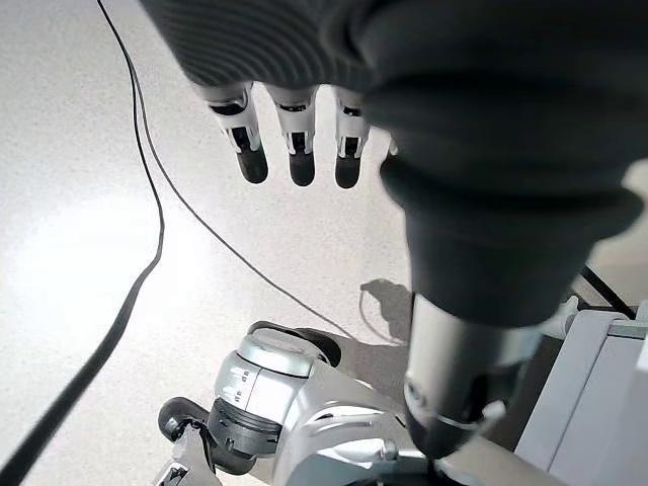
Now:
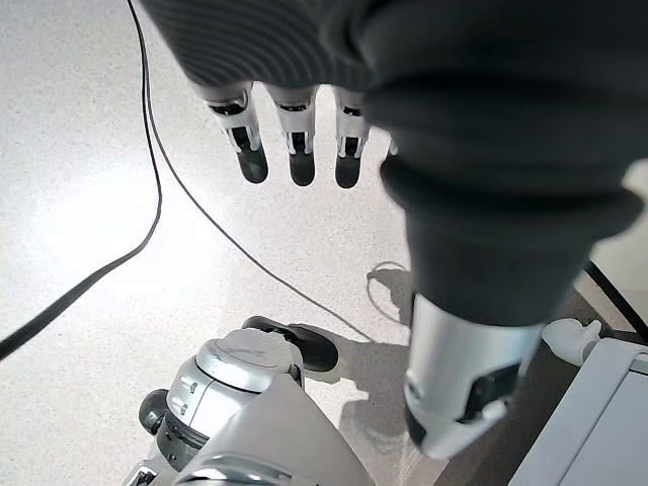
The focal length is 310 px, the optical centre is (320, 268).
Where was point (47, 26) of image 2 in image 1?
[39, 64]
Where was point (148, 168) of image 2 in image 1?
[146, 190]
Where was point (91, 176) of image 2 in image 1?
[91, 200]
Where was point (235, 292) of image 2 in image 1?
[238, 300]
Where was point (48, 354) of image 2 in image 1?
[57, 377]
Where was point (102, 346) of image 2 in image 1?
[112, 364]
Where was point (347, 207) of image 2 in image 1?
[337, 211]
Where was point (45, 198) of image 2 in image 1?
[46, 225]
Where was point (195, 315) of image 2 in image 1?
[202, 325]
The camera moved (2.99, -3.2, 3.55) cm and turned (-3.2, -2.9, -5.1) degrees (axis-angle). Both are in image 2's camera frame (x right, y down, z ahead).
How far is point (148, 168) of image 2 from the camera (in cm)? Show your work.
Same point in image 1: (146, 190)
Lens distortion: small
With the camera's turn undone = (146, 190) rotated by (3.2, 2.9, 5.1) degrees = (172, 159)
Shift in x = 172 − 148 = 24 px
Pixels from centre = 172 − 320 = -148 px
Depth = (focal length × move right − pixels from centre × move ahead) / shift = (310 × 2.99 − (-148) × 3.55) / 24 = (926.9 − (-525.4)) / 24 = 1452.3 / 24 = 60.5 cm
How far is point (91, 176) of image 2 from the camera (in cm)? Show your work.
Same point in image 1: (91, 200)
Lens distortion: small
With the camera's turn undone = (91, 200) rotated by (3.2, 2.9, 5.1) degrees = (119, 165)
Shift in x = 119 − 91 = 28 px
Pixels from centre = 119 − 320 = -201 px
Depth = (focal length × move right − pixels from centre × move ahead) / shift = (310 × 2.99 − (-201) × 3.55) / 28 = (926.9 − (-713.55)) / 28 = 1640.45 / 28 = 58.6 cm
